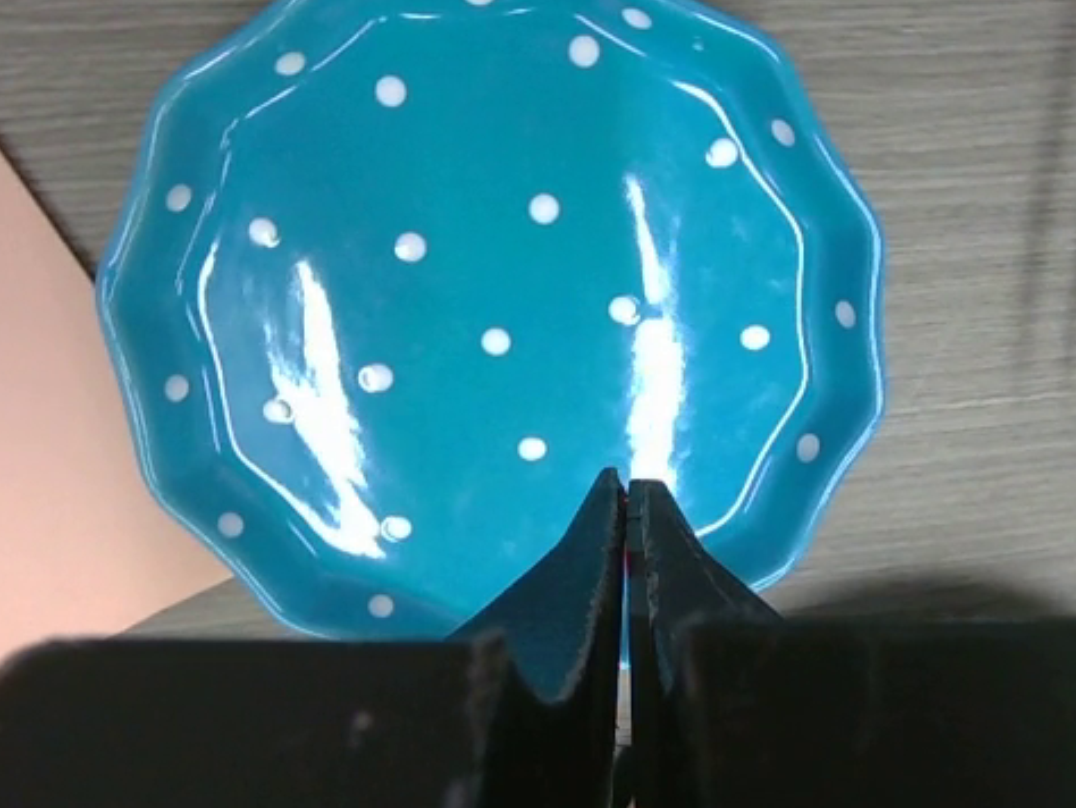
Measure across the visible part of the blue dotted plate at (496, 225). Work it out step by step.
Actual size ≈ 18.9 cm
Opposite edges: (108, 335), (873, 218)
Apparent size = sqrt((873 - 108)^2 + (335 - 218)^2) = 774 px
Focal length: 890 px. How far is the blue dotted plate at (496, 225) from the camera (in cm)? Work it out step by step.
Distance from the camera = focal length * actual size / apparent size = 890 * 18.9 / 774 = 21.7 cm
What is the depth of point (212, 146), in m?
0.211
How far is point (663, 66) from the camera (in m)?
0.220
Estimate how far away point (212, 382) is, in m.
0.234
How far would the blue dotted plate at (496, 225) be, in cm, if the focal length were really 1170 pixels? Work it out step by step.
Distance from the camera = focal length * actual size / apparent size = 1170 * 18.9 / 774 = 28.6 cm
